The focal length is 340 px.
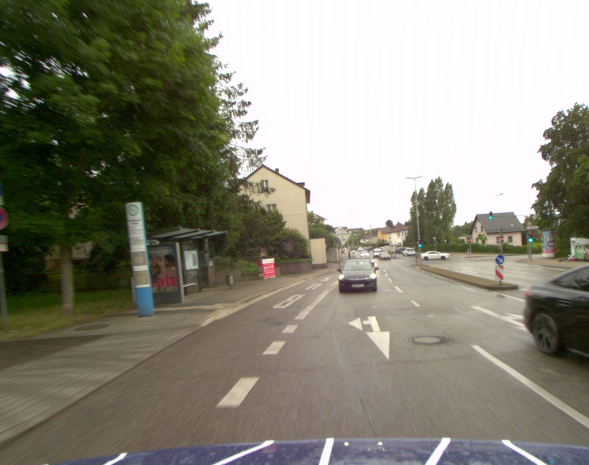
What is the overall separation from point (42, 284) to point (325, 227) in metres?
43.8

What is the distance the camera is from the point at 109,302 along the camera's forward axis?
14.8 m

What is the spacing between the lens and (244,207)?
87.1 ft

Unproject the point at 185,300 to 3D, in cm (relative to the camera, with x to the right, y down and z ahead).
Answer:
(-466, 300, 1528)

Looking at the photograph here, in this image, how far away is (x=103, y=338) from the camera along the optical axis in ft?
28.2

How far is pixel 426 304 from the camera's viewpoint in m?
11.3

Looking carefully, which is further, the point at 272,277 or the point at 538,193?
the point at 538,193

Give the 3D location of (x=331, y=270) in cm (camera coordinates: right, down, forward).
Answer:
(430, 433, 3835)

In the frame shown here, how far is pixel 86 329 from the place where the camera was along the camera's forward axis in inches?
388

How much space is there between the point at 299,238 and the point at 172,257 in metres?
21.8

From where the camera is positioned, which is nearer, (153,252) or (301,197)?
(153,252)

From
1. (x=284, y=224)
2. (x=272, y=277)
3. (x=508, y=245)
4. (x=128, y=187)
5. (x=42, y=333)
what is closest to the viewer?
(x=42, y=333)

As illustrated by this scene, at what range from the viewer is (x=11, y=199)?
10691mm

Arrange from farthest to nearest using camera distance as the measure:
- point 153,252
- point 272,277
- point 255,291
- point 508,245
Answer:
point 508,245 > point 272,277 > point 255,291 > point 153,252

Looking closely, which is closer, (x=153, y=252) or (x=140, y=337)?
(x=140, y=337)

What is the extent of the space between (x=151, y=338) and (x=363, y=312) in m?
6.01

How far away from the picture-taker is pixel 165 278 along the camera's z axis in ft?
44.0

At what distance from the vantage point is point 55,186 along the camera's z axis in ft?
33.4

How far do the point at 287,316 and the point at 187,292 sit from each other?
7.88m

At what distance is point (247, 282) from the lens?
25.1m

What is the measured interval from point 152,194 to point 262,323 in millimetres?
5478

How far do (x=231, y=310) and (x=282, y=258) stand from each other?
943 inches

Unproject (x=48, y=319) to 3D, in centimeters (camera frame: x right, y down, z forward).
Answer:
(-692, 253, 1039)
